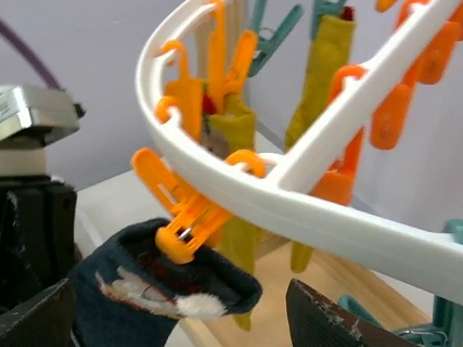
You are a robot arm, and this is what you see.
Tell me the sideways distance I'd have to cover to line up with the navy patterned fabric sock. left 4.1 cm
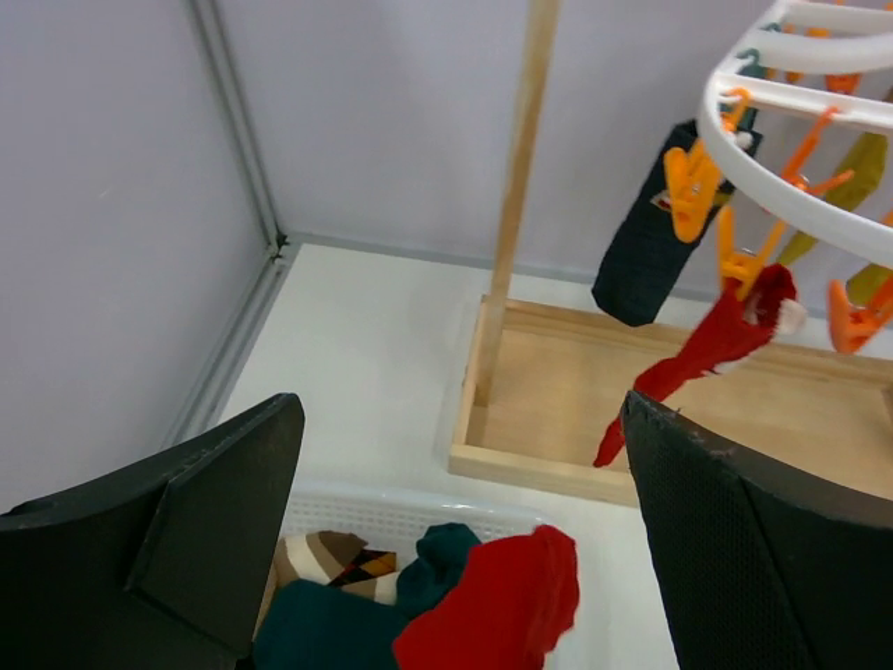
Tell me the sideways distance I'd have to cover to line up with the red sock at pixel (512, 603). right 3.2 cm
